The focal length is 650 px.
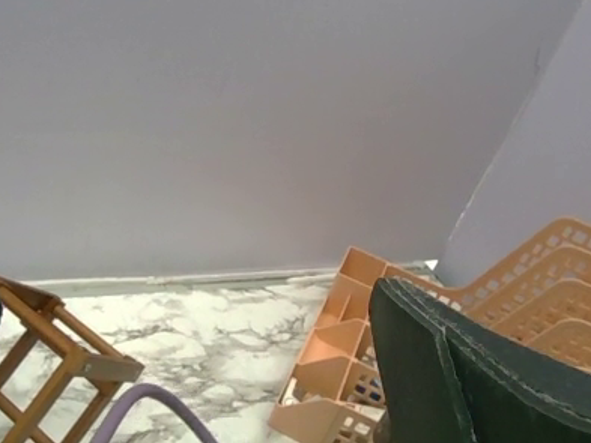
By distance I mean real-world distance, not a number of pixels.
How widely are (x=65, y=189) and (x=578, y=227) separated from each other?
684mm

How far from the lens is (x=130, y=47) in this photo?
2.400 ft

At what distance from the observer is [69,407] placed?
0.74m

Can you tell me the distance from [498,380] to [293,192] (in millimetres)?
909

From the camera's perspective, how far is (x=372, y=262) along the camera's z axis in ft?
3.39

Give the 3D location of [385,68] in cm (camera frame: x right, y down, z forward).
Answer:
(12.1, -21.2, 92.1)

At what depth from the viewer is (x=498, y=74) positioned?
1030 millimetres

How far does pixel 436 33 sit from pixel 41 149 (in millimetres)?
553

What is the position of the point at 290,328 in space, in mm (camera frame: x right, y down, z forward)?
(-10, 158, 978)

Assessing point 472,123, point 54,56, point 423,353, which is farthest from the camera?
point 472,123

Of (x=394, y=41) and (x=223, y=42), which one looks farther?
(x=394, y=41)

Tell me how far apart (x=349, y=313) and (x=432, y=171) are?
0.962 ft

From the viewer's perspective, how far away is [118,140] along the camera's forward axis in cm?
80.3

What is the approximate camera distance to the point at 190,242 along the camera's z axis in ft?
3.18

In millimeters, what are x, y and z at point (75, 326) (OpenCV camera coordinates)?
(-223, 107, 639)

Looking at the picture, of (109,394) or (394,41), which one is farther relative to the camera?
(394,41)

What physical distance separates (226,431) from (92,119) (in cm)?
41.3

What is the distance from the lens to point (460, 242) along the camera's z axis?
4.065ft

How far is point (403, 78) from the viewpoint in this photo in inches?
37.40

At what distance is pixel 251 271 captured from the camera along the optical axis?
1066 millimetres

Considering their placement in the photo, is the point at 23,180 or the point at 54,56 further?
the point at 23,180

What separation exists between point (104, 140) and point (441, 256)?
0.72 metres

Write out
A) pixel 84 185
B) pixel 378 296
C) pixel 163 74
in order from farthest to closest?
pixel 84 185 > pixel 163 74 > pixel 378 296
